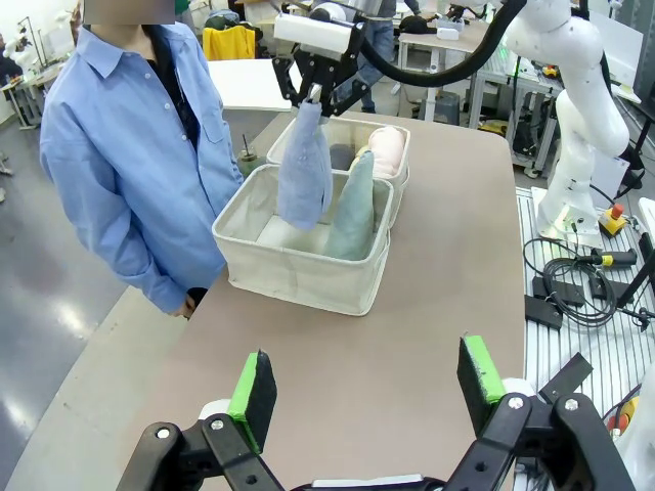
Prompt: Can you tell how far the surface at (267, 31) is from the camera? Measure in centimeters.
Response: 441.0

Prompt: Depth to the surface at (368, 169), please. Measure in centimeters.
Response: 60.8

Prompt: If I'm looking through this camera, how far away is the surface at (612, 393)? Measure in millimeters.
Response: 609

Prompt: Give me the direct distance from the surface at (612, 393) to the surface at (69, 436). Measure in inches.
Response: 78.0

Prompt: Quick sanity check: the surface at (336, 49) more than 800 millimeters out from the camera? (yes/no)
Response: No

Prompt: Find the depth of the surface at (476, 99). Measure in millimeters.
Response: 2031

